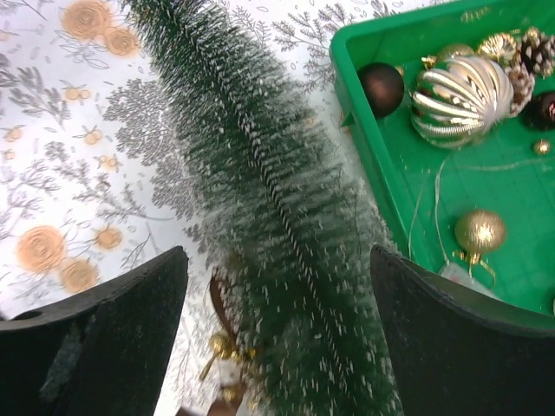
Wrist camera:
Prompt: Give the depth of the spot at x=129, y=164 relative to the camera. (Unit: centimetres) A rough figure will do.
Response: It's about 30cm away.

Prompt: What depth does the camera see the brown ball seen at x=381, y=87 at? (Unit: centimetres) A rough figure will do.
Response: 28cm.

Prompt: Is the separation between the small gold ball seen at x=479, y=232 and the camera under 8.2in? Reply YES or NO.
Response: NO

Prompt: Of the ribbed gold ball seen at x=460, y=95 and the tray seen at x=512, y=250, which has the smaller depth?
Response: That's the ribbed gold ball.

